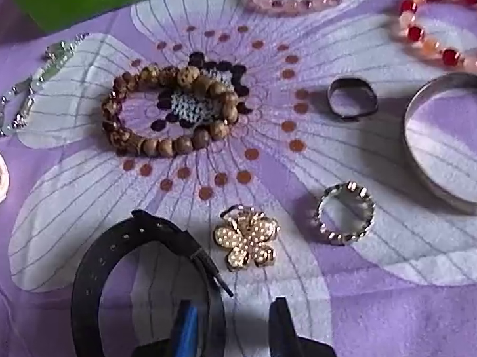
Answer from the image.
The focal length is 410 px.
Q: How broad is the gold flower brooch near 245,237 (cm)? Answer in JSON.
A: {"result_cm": 2.1}
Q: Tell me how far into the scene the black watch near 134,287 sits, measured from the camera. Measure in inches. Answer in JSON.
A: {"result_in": 6.1}
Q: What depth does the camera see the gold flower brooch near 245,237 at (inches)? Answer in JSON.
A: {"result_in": 5.3}
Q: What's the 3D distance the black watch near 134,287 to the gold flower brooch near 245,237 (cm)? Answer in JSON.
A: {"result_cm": 5.2}
